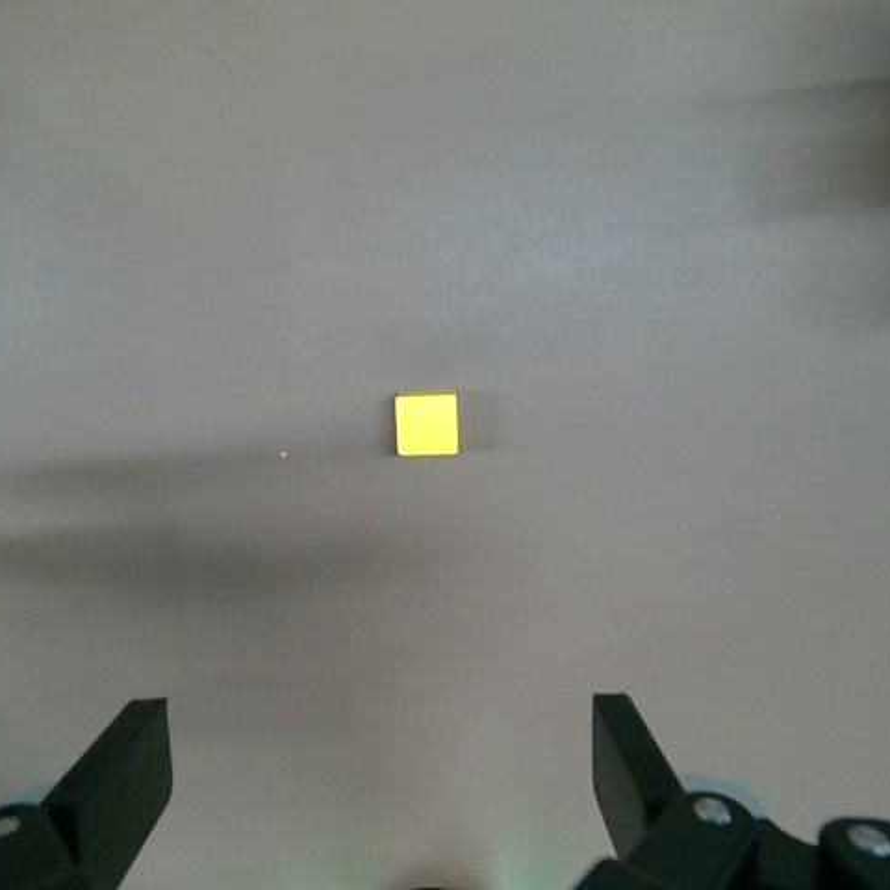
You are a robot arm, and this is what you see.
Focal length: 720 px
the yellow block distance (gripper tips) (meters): 0.426
